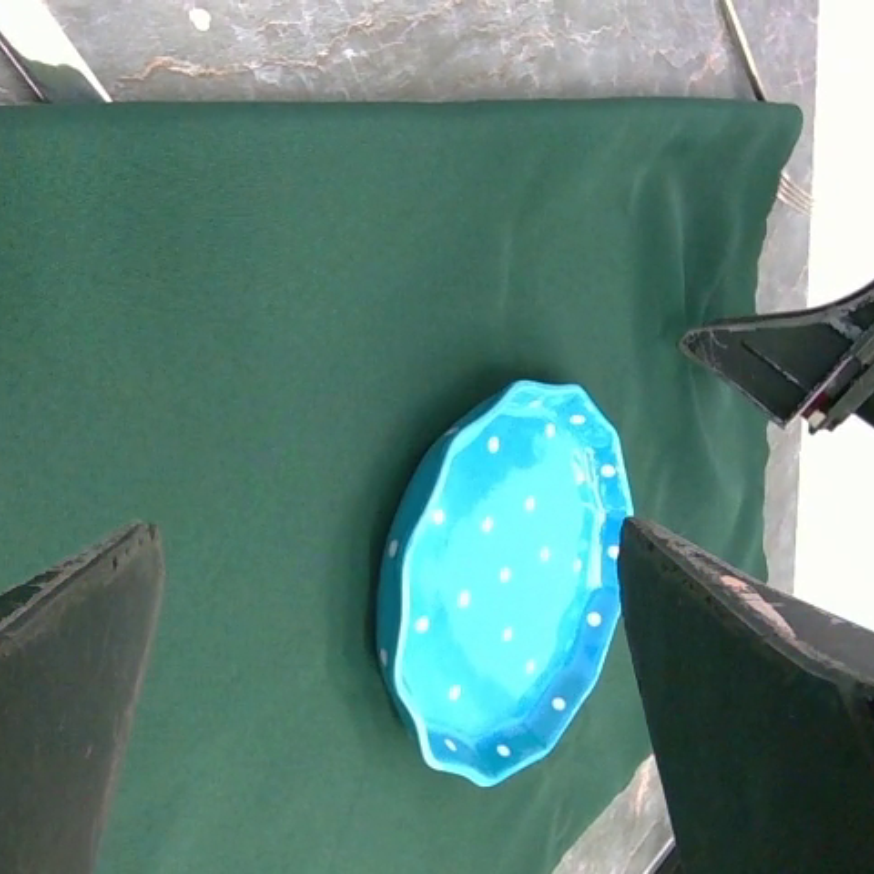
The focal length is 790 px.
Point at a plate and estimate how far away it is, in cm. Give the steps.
Location: (499, 587)
Edge pixels: (474, 781), (529, 380)
Size in the image = √((529 − 474)² + (781 − 380)²) = 405 px
True size ≈ 18.8 cm
Distance from the camera = focal length × true size ÷ size in the image = 790 × 18.8 ÷ 405 = 36.7 cm
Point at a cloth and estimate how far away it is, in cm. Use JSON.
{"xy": [6, 328], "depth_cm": 21.1}
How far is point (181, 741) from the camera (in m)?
0.27
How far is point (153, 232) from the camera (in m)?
0.23
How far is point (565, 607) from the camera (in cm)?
43.9
